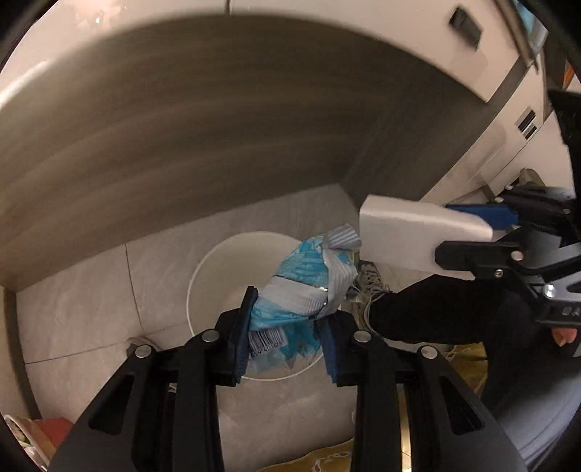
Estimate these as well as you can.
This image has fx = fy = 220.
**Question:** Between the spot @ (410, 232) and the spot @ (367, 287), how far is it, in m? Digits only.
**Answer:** 0.483

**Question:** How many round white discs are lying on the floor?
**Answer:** There is one round white disc on the floor.

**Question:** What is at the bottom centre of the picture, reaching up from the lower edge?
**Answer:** Black gripper fingers

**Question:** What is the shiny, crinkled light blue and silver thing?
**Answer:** It looks like a crumpled plastic or foil wrapper.

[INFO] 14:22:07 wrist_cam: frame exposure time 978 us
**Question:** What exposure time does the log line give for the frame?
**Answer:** The log line gives an exposure time of 978 us.

